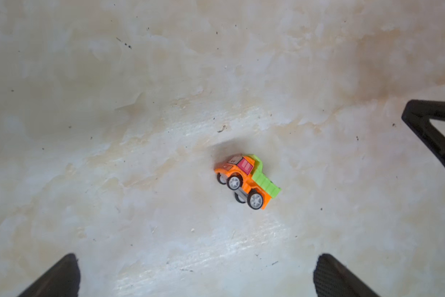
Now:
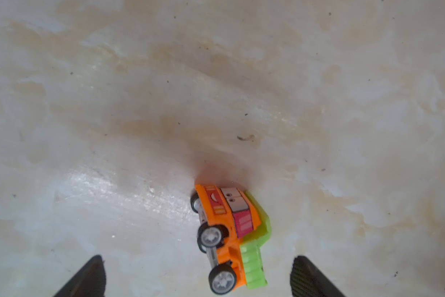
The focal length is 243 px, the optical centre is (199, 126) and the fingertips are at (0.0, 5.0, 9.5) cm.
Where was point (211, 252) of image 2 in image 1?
[239, 191]
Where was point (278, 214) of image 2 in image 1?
[266, 154]
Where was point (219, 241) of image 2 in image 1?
[240, 182]
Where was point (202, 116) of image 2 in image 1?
[195, 135]
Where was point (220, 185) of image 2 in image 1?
[226, 161]
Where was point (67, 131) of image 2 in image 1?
[137, 190]
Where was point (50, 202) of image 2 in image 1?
[150, 234]
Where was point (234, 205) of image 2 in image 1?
[235, 161]
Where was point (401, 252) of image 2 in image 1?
[348, 125]
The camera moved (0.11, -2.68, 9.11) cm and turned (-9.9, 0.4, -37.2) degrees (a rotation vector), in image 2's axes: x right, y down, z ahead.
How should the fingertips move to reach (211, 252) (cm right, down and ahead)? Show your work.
In image 1: (239, 191)
Lens distortion: small
Without the rotation = (239, 191) rotated by (9.9, -0.4, 37.2) degrees = (203, 160)
Disparity in y = 160 - 252 = -92 px
Pixels from centre = 160 - 126 = 34 px
Depth = (focal length * move down - pixels from centre * move ahead) / disparity = (243 * (-2.68) - 34 * 9.11) / (-92) = (-651.24 - 309.74) / (-92) = -960.98 / (-92) = 10.4 cm
Right of the camera ~ 0.5 cm
Down from the camera ~ 5.1 cm
Offset = (right, down, depth) - fingertips = (0.5, 5.1, 10.4) - (0.0, 5.0, 9.5) = (0.5, 0.1, 0.9) cm
Between the fingers? maybe
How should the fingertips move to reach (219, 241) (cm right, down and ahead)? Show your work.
In image 1: (240, 182)
Lens distortion: small
Without the rotation = (240, 182) rotated by (9.9, -0.4, 37.2) degrees = (209, 154)
Disparity in y = 154 - 241 = -87 px
Pixels from centre = 154 - 126 = 28 px
Depth = (focal length * move down - pixels from centre * move ahead) / disparity = (243 * (-2.68) - 28 * 9.11) / (-87) = (-651.24 - 255.08) / (-87) = -906.32 / (-87) = 10.4 cm
Right of the camera ~ 0.9 cm
Down from the camera ~ 4.6 cm
Offset = (right, down, depth) - fingertips = (0.9, 4.6, 10.4) - (0.0, 5.0, 9.5) = (0.9, -0.4, 0.9) cm
Between the fingers? maybe
